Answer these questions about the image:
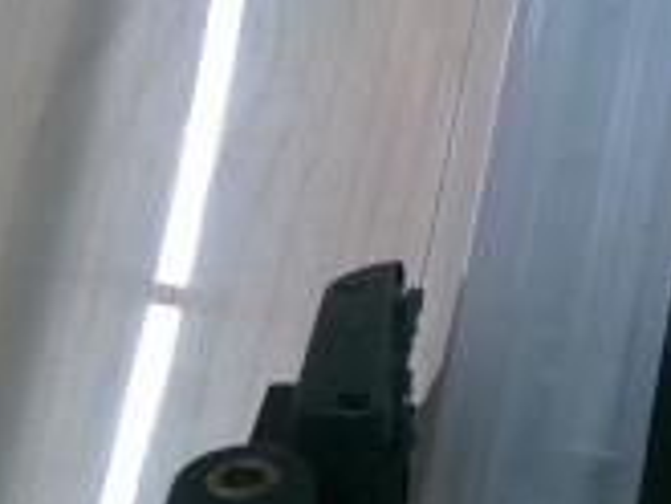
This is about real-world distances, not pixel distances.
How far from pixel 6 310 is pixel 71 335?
13 millimetres

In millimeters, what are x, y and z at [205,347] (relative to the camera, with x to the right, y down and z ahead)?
(-24, 18, 165)

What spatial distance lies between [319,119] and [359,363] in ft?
0.305

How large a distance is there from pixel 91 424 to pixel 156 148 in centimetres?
5.3

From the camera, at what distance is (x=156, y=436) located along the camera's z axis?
0.537 feet

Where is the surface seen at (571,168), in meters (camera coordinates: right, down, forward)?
(0.019, -0.007, 0.071)

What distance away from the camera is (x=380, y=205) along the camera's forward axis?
0.546ft

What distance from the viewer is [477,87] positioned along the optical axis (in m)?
0.168

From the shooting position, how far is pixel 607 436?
71mm

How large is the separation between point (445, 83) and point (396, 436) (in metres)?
0.103

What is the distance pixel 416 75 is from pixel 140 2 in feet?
0.179

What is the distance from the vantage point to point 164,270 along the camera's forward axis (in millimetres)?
167

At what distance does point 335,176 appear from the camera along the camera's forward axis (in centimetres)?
16.8

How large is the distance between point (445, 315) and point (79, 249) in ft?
0.227

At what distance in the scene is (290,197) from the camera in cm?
16.7

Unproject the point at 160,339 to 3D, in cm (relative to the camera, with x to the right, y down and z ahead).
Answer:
(-3.2, 1.6, 16.6)

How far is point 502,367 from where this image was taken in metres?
0.072

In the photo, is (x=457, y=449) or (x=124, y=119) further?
(x=124, y=119)

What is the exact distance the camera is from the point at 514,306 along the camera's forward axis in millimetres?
72
